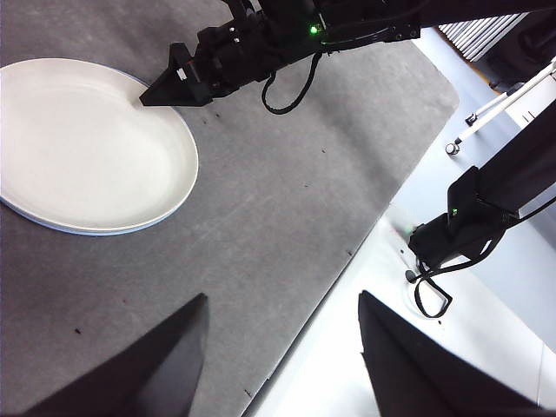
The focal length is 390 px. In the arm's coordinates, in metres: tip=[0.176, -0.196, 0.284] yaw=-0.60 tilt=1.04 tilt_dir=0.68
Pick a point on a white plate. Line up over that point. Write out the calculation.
White plate: at (88, 148)
Where the gripper would land: below the image
Offset right in the image ≈ -0.104 m
Offset up in the image ≈ 0.234 m
Image right, in the arm's axes = (cos(yaw), sin(yaw)) = (cos(-0.60), sin(-0.60)) = (0.825, -0.565)
Image up, in the arm's axes = (-sin(yaw), cos(yaw)) = (0.565, 0.825)
Move = offset right × image right + offset up × image up = -0.104 × (0.825, -0.565) + 0.234 × (0.565, 0.825) = (0.046, 0.252) m
New position = tip + move = (0.176, -0.196) + (0.046, 0.252) = (0.222, 0.056) m
Length of the move = √(0.046² + 0.252²) = 0.256 m
Lined up before the move (within 0.02 m)? 0.256 ≥ 0.02, so no
